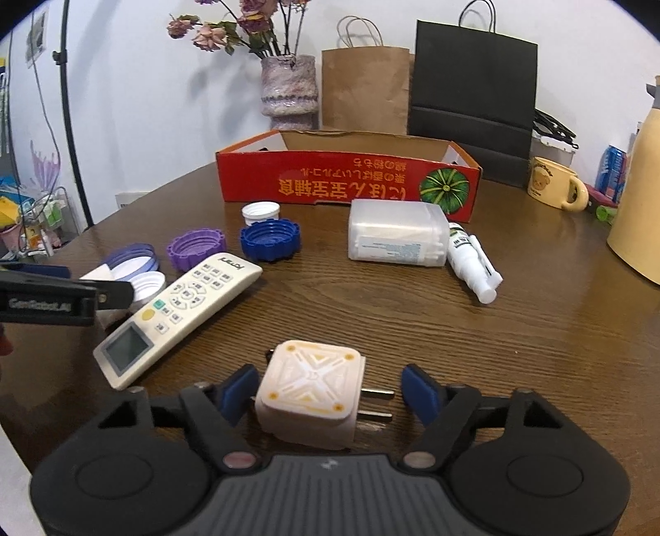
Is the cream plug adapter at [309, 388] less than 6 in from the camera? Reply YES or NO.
YES
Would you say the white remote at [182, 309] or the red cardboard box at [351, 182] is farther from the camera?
Comparing how far the white remote at [182, 309] and the red cardboard box at [351, 182] are from the camera, the farther is the red cardboard box.
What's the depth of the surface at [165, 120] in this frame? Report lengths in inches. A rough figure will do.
Looking through the camera, the surface at [165, 120] is about 31 in away.
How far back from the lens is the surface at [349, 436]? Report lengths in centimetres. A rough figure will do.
The surface at [349, 436] lies at roughly 12 cm from the camera.
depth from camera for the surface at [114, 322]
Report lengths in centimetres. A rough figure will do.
The surface at [114, 322] is at a depth of 19 cm.
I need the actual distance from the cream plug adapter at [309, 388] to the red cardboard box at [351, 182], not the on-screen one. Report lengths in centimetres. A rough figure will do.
The estimated distance from the red cardboard box at [351, 182] to the cream plug adapter at [309, 388] is 27 cm.
